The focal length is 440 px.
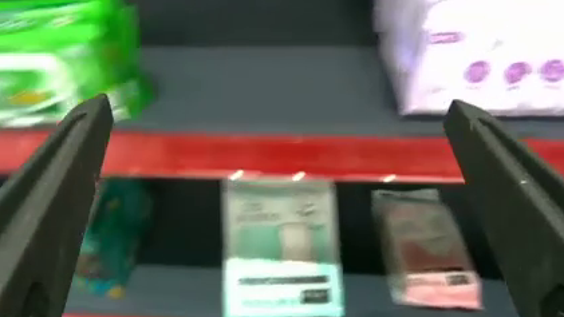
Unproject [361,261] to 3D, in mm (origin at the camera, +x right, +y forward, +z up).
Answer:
(128, 742, -169)

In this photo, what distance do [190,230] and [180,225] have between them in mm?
22

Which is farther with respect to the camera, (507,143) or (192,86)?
(192,86)

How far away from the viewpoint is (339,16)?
0.519 metres

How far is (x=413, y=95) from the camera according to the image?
37.1 cm

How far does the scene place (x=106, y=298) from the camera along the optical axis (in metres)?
0.660

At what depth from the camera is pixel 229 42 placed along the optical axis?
48.3 cm

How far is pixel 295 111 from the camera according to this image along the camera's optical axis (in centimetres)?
39.9

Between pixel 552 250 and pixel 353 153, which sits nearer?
pixel 552 250

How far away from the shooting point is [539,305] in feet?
0.313

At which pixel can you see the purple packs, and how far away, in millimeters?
[529,19], 343 millimeters

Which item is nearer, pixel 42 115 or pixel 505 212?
pixel 505 212

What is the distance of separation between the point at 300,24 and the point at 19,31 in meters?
0.300

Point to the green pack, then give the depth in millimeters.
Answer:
(8, 54), 316 millimeters

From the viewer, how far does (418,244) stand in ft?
2.368

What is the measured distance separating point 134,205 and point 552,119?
1.888ft

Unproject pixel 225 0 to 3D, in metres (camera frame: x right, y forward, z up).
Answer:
(-0.072, 0.546, 0.202)

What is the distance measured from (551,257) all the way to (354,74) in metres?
0.367

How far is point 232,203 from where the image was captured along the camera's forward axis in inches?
26.64
